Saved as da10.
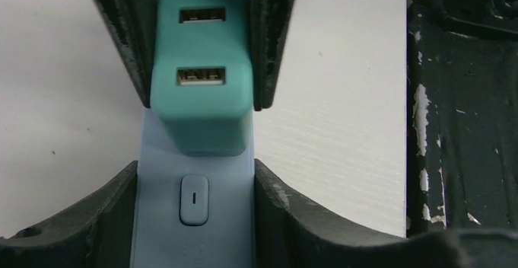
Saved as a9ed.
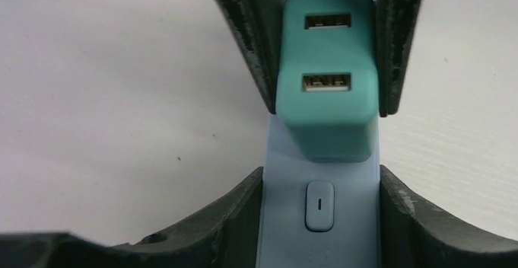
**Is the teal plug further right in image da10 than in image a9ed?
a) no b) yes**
a)

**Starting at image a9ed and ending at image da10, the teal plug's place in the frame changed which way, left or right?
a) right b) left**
b)

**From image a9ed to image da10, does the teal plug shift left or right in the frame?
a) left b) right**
a)

